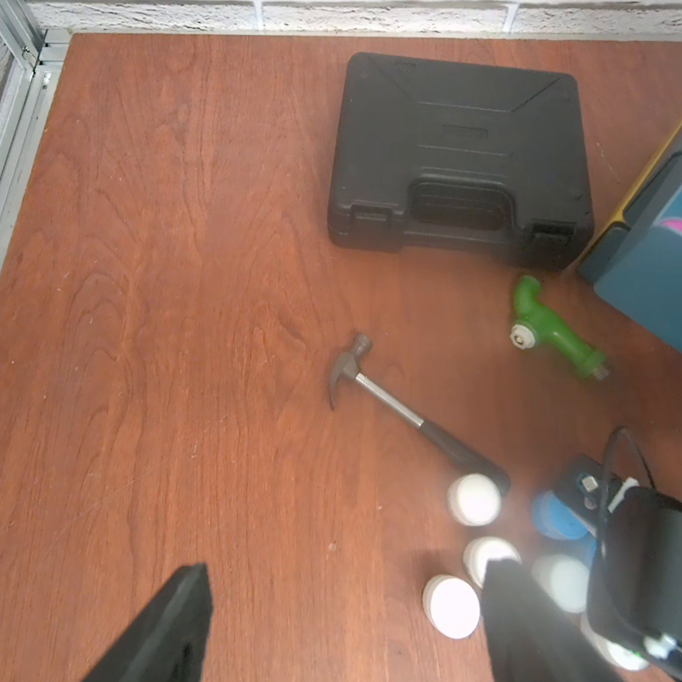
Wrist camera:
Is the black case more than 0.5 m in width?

No.

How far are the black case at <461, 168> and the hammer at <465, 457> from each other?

0.236 m.

